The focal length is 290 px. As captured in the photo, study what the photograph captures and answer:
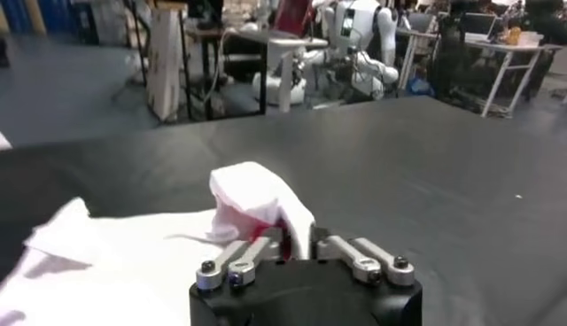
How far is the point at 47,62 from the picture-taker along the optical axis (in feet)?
13.12

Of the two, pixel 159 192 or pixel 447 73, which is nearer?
pixel 159 192

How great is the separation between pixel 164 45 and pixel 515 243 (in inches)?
96.75

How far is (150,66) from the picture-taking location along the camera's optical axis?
264.7cm

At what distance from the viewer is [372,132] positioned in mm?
578

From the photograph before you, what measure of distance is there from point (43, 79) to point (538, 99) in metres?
6.24

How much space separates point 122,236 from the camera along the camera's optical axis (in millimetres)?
280

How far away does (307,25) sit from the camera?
5.420 feet

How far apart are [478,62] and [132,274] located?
404.8cm

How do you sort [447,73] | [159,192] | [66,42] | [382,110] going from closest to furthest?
[159,192] → [382,110] → [447,73] → [66,42]

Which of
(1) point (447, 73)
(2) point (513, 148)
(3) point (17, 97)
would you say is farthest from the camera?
(1) point (447, 73)

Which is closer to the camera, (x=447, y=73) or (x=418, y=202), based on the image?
(x=418, y=202)

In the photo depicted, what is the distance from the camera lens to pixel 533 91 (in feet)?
12.02

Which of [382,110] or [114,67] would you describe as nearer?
[382,110]

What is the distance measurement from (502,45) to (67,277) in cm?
358.8

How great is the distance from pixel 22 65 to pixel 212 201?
16.476 feet

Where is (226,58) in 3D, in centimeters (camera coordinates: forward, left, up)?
(379.5, 74.9, 138.0)

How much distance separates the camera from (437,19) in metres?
3.66

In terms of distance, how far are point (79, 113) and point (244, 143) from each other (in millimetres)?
2768

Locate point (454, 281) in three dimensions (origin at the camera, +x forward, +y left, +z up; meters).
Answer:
(0.281, -0.167, -0.114)

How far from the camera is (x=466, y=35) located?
10.345 feet

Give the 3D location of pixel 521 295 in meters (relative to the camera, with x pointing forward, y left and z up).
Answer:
(0.272, -0.225, -0.124)

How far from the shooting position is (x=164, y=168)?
41.3 centimetres
